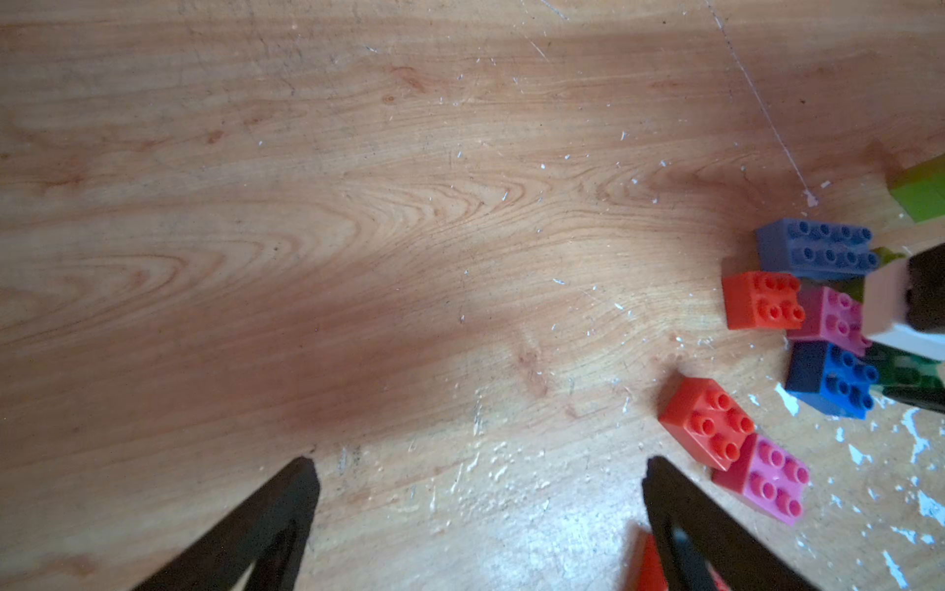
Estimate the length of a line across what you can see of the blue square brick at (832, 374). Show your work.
Physical size ≈ 3.7 cm
Edges: (825, 413), (838, 348)
Size in the image = √((838 - 825)² + (413 - 348)²) = 66 px
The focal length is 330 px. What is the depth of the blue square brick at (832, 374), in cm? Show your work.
Depth = focal length · physical size / size in the image = 330 · 3.7 / 66 = 18.5 cm
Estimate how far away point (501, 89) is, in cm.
21.6
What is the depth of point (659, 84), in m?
0.239
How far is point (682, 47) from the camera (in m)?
0.250
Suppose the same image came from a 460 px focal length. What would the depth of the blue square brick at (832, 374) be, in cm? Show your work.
Depth = focal length · physical size / size in the image = 460 · 3.7 / 66 = 25.8 cm
